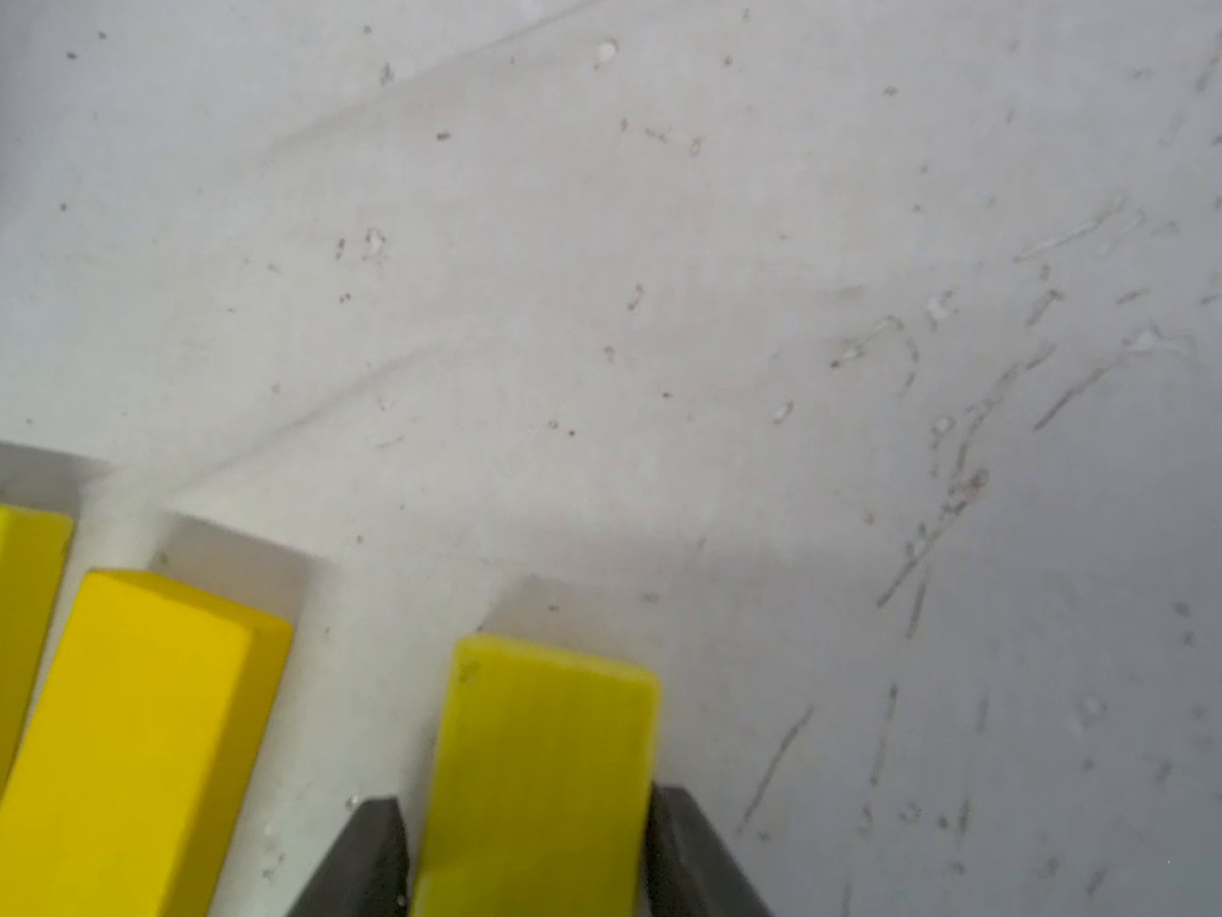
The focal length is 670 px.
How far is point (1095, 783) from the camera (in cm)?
9.2
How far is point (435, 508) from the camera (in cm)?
11.1
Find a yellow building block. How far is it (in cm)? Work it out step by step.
Position in the image: (83, 916)
Edge pixels: (1, 805), (215, 881)
Apparent span = √((215 − 1)² + (881 − 805)²) = 227 px
Real span ≈ 3.3 cm
Depth = focal length × real span / apparent span = 670 × 3.3 / 227 = 9.7 cm
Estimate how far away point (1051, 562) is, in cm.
9.7
